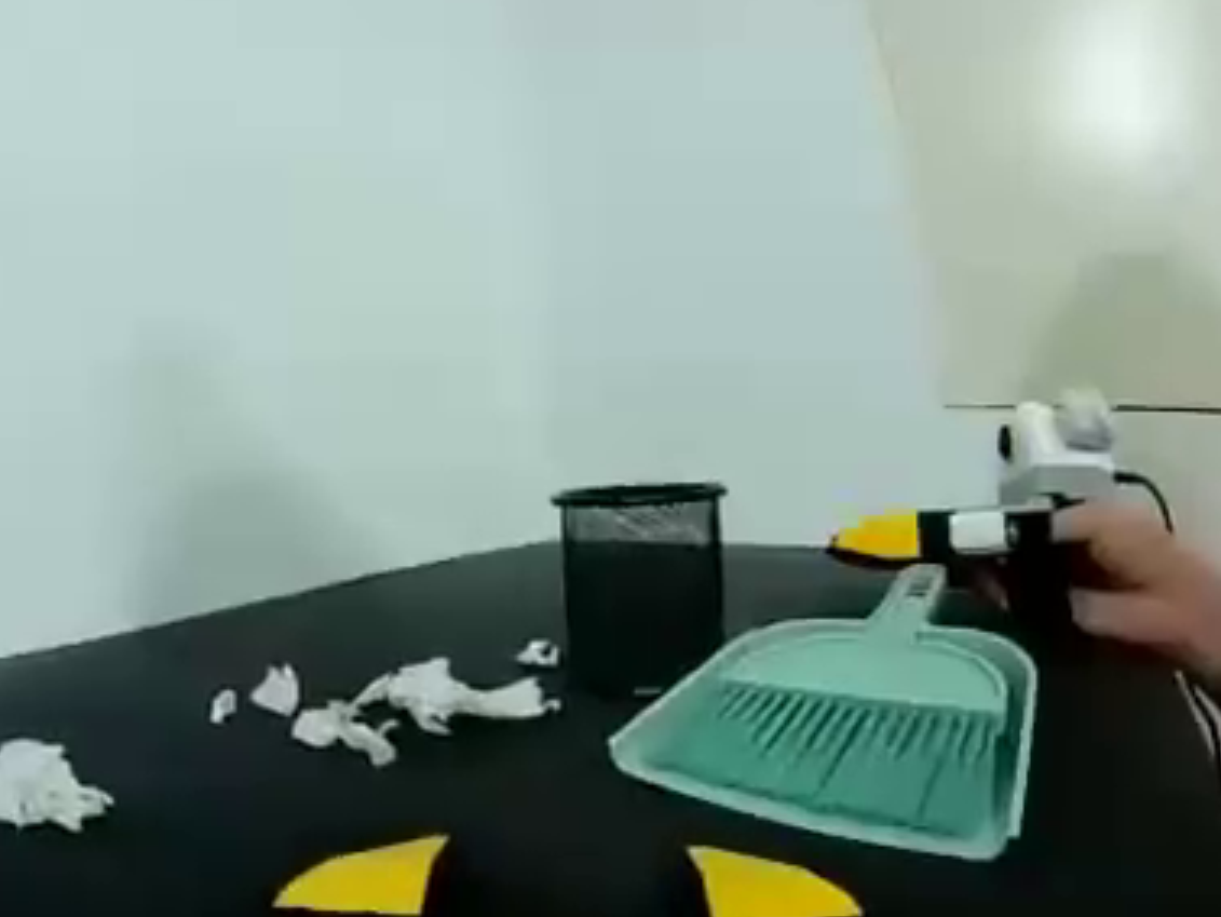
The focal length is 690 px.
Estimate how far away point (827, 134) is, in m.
0.67
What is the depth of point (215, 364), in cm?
56.4
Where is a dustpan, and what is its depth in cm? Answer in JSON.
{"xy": [969, 824], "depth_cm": 16.5}
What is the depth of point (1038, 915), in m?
0.12
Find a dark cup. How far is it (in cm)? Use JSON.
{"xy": [636, 539], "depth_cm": 31.9}
